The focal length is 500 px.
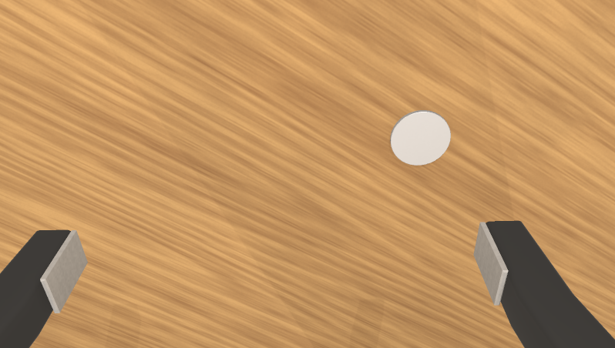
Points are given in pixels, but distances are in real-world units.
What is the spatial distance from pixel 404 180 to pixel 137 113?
111 mm

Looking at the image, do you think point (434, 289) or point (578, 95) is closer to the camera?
point (578, 95)

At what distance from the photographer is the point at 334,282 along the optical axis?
23.8 centimetres

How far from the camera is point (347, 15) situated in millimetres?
175

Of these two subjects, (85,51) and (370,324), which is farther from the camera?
(370,324)

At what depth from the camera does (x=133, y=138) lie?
0.200 metres

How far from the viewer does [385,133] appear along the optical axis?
198mm

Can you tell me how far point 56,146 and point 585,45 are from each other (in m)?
0.206

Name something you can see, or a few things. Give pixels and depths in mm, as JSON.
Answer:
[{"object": "coin", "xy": [420, 137], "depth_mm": 196}]

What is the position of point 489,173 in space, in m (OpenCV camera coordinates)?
(0.076, 0.000, 0.207)

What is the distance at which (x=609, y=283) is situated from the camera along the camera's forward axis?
0.237 meters

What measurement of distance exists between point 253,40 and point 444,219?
0.366 ft

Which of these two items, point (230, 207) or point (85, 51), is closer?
point (85, 51)

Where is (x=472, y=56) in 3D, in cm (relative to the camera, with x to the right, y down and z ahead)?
(6.0, -4.3, 18.2)

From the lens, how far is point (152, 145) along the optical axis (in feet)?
0.661

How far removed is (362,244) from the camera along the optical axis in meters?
0.226

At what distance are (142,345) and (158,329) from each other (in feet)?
0.051

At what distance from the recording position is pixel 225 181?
0.210 metres
